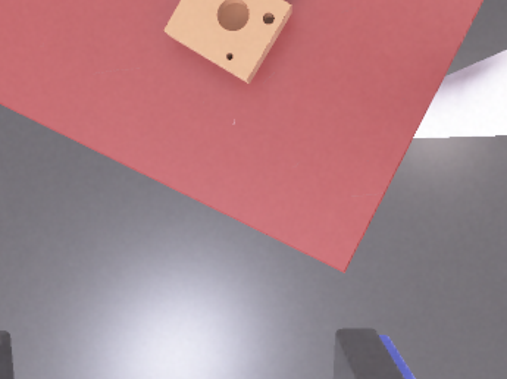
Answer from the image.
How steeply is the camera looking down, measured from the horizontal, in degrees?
~83 deg
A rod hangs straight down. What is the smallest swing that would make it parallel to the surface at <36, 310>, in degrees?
~90 deg
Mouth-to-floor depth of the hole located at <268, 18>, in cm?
~1.6 centimetres
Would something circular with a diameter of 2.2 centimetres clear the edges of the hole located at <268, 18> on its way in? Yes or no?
no
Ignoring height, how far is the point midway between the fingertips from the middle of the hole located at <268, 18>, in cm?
~16.0 centimetres
